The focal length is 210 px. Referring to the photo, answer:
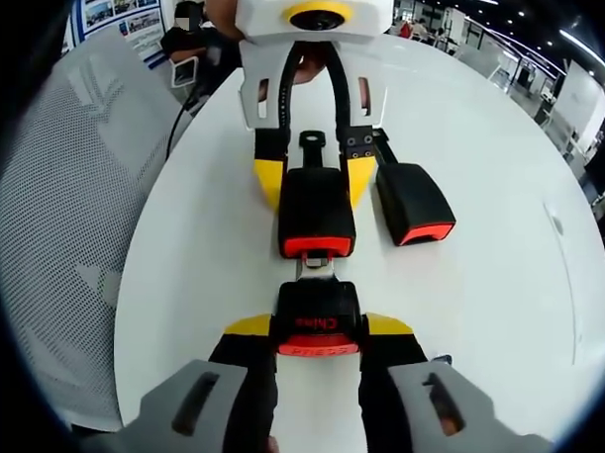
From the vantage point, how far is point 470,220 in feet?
0.583

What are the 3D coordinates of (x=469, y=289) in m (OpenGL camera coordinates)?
(0.151, -0.057, -0.139)

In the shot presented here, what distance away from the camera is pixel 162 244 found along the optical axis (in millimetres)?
164

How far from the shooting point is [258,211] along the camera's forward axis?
0.594 ft

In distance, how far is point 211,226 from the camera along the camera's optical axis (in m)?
0.173

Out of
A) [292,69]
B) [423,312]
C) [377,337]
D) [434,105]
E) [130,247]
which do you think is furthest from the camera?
[434,105]

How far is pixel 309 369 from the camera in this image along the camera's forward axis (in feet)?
0.382

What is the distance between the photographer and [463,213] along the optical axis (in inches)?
7.16

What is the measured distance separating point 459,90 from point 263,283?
2.254ft

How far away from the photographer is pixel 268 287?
14.7cm

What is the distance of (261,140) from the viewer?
0.130 metres

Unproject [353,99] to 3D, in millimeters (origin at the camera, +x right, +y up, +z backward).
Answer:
(32, 82, -114)

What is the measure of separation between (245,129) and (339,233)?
0.205 meters

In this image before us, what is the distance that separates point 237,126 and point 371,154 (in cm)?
19.9

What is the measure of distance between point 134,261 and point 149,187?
0.344 feet

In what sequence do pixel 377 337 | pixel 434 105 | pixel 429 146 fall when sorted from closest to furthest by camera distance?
pixel 377 337 → pixel 429 146 → pixel 434 105

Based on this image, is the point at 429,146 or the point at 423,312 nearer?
the point at 423,312

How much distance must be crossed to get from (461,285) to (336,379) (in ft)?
0.436

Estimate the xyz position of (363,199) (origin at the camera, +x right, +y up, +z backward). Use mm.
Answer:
(56, 25, -187)

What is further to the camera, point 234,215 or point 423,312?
point 234,215

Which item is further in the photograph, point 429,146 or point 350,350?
point 429,146

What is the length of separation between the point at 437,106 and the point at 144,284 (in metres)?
0.520

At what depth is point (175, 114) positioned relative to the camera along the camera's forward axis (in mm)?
242
